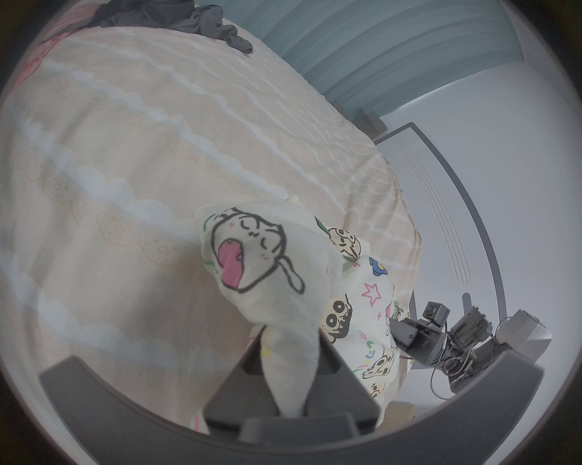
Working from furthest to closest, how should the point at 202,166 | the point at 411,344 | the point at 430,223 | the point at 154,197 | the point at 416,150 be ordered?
the point at 416,150
the point at 430,223
the point at 411,344
the point at 202,166
the point at 154,197

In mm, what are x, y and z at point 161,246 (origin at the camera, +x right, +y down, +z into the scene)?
(-75, 8, 76)

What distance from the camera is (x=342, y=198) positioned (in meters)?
0.29

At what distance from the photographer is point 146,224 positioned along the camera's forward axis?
2.85 inches

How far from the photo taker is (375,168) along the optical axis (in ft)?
1.71

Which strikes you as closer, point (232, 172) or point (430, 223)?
point (232, 172)

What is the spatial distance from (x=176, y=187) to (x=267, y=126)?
0.17 m

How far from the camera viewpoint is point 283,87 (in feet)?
1.08

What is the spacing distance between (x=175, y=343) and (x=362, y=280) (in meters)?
0.15

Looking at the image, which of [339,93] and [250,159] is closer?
[250,159]

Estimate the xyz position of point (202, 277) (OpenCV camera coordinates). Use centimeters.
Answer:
(-5.5, 2.8, 8.8)

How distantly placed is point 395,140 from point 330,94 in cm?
65.8

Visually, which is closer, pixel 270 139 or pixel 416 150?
pixel 270 139

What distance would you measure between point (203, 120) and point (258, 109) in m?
0.11

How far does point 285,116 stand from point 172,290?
31.5cm

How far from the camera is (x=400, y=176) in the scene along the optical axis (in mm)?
824

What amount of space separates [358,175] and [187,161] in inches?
17.76

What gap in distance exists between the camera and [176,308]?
0.234 ft

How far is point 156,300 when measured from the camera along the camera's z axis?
6.5cm

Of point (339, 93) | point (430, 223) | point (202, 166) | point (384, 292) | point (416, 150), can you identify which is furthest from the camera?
point (339, 93)

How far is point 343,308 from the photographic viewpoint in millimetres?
112

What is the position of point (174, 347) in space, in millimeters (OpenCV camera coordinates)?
(-64, 63, 62)

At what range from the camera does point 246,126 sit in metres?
0.17
